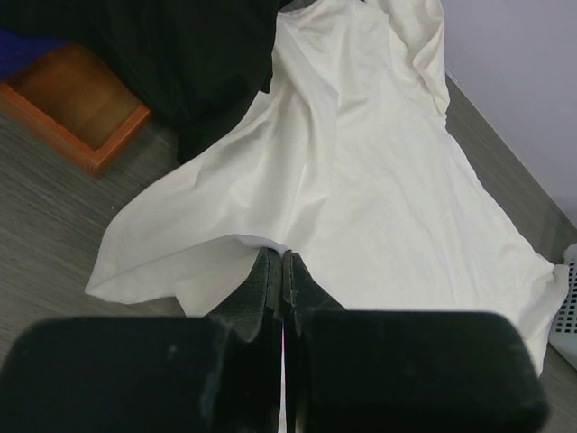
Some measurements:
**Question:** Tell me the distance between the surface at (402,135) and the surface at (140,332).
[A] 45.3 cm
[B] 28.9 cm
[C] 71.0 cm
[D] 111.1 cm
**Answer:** A

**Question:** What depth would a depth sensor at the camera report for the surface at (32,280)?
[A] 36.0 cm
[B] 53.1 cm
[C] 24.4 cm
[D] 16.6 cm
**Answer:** C

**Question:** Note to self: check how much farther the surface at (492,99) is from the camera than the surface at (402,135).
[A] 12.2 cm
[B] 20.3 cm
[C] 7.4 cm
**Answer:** C

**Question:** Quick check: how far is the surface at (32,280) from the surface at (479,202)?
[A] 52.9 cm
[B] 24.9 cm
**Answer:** A

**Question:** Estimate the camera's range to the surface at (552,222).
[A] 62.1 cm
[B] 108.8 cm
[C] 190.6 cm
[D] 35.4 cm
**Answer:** A

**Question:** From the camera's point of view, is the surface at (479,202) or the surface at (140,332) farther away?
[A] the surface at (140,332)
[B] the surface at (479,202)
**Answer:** B

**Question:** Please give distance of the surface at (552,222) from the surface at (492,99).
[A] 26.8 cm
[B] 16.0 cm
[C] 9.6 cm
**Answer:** A

